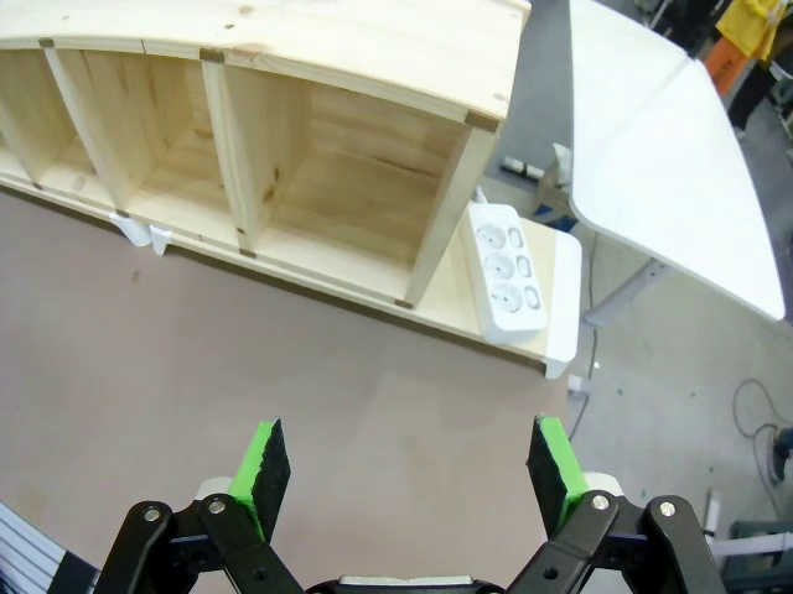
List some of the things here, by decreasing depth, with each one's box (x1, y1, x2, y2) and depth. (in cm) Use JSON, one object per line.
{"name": "orange bag", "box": [705, 37, 748, 95], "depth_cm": 241.3}
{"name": "white table", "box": [570, 0, 784, 327], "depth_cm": 84.6}
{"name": "wooden shelf", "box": [255, 148, 436, 298], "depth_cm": 53.2}
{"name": "wooden shelf", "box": [128, 127, 237, 248], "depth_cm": 51.5}
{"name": "white power strip", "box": [461, 203, 548, 344], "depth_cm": 50.4}
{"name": "wooden shelf", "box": [40, 136, 114, 208], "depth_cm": 49.8}

